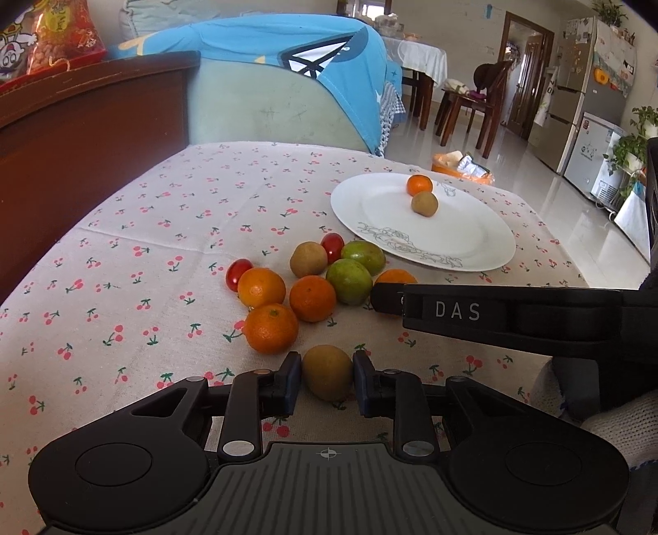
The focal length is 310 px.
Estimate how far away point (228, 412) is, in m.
0.076
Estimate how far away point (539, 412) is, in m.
0.064
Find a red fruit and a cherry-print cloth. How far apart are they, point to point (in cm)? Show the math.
Red fruit: pixel (236, 270), depth ≈ 20.5 cm
Cherry-print cloth: pixel (128, 307), depth ≈ 18.4 cm
Offset across the image ≈ 8.2 cm
Depth offset = 20.5 − 18.4 = 2.1 cm
Total distance = √(offset across the image² + depth offset²) = √(8.2² + 2.1²) = 8.5 cm
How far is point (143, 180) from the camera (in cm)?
32.6
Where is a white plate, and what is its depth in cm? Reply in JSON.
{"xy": [464, 236], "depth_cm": 29.9}
